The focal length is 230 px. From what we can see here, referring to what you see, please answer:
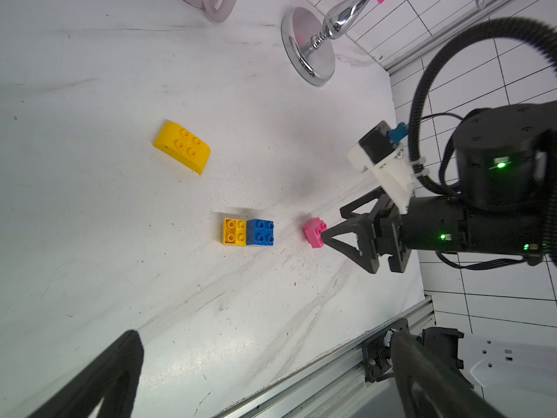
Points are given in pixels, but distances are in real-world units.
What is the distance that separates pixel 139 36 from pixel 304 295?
41.0 centimetres

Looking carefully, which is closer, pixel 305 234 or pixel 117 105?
pixel 117 105

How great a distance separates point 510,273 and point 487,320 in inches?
5.17

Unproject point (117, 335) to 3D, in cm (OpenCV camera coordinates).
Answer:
(-15.6, 11.4, 21.9)

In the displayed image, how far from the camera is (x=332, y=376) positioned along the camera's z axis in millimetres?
406

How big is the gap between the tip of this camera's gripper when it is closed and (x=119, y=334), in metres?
0.206

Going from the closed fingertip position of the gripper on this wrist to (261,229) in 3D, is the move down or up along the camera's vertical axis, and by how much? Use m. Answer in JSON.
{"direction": "up", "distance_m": 0.025}

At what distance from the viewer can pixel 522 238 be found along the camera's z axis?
0.203m

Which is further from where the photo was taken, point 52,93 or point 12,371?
point 52,93

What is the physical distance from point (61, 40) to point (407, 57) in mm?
883

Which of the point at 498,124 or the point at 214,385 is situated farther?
the point at 214,385

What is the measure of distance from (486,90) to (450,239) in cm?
66.7

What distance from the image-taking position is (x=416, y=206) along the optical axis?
0.871ft

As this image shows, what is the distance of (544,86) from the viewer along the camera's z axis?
1.931 ft

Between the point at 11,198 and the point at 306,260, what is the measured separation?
36.3 cm

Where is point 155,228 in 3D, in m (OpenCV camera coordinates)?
(-0.138, 0.021, 0.257)

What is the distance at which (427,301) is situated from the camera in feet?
2.320

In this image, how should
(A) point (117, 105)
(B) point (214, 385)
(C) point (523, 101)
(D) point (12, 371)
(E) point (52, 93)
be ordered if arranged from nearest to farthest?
(D) point (12, 371), (E) point (52, 93), (A) point (117, 105), (B) point (214, 385), (C) point (523, 101)

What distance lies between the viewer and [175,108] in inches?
11.61

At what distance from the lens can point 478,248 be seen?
22.7cm

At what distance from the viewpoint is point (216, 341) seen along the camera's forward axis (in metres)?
0.283

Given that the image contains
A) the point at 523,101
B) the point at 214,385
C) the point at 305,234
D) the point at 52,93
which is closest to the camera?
the point at 52,93

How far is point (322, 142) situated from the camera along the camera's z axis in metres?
0.500

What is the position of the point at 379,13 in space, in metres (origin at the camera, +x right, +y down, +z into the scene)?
(0.258, -0.470, 0.617)

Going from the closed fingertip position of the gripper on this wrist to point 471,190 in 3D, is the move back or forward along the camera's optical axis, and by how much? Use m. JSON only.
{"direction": "forward", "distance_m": 0.112}

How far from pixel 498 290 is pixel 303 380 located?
23.41 inches

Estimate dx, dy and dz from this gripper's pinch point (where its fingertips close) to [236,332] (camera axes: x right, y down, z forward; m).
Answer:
(-0.051, 0.099, 0.207)
